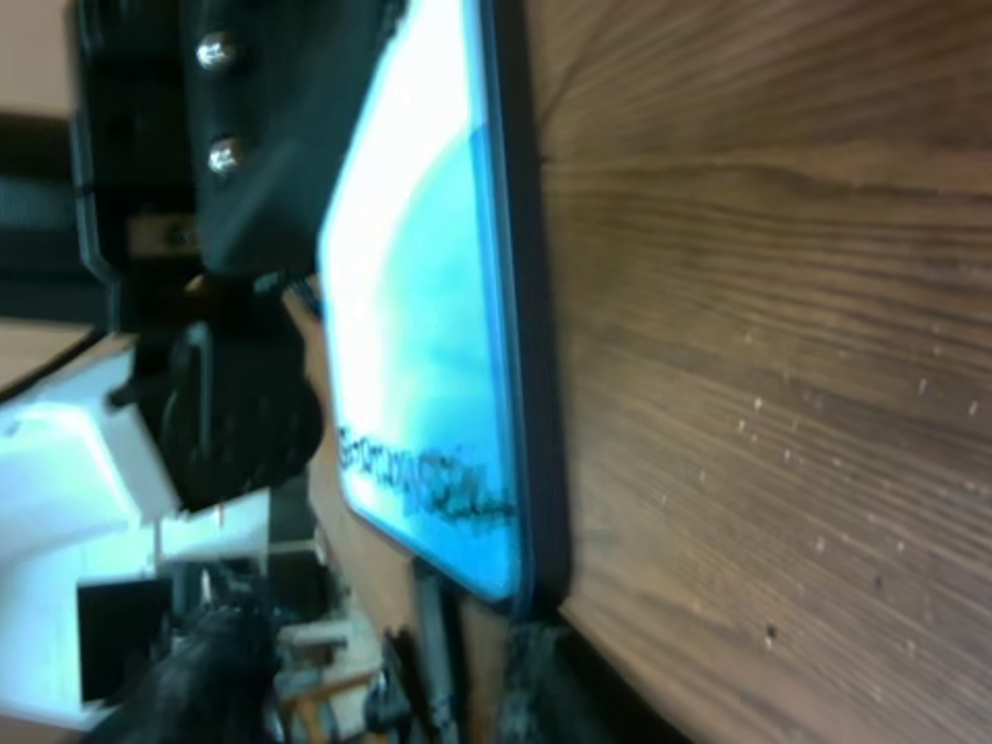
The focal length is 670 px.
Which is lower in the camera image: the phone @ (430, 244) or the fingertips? the fingertips
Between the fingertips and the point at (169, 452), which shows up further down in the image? the fingertips
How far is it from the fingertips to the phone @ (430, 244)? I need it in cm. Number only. 5.2
